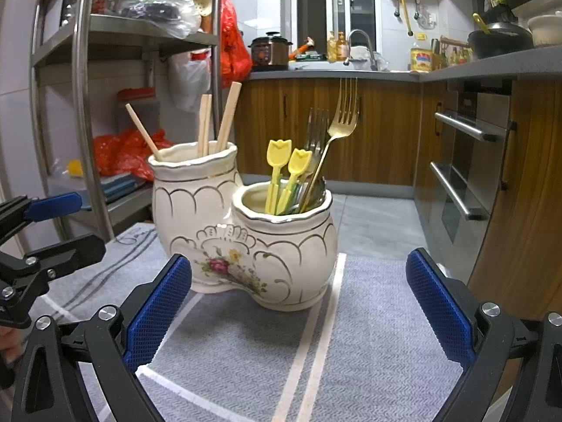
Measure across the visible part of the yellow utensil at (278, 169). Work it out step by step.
Real span ≈ 5.7 cm
Opposite edges: (277, 202), (279, 139)
Span in pixels = √((279 − 277)² + (202 − 139)²) = 63 px
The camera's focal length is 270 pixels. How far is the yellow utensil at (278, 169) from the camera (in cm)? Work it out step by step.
Depth = focal length × real span / span in pixels = 270 × 5.7 / 63 = 24.4 cm
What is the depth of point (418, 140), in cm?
151.7
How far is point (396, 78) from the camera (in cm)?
142.1
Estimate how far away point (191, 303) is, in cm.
22.4
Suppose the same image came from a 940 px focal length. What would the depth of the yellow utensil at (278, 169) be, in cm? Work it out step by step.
Depth = focal length × real span / span in pixels = 940 × 5.7 / 63 = 85.0 cm
